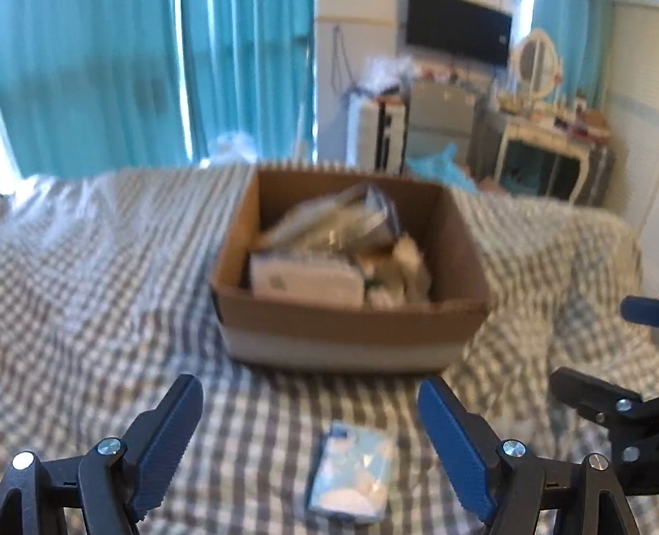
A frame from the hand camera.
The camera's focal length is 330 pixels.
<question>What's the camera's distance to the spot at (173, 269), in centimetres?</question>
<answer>35.0</answer>
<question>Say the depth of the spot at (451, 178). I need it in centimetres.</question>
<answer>148.1</answer>
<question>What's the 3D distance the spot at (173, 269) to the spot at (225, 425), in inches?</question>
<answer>8.0</answer>
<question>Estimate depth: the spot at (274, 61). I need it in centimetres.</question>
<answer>182.8</answer>
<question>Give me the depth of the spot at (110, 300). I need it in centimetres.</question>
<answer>30.2</answer>
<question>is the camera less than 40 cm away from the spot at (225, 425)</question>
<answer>yes</answer>
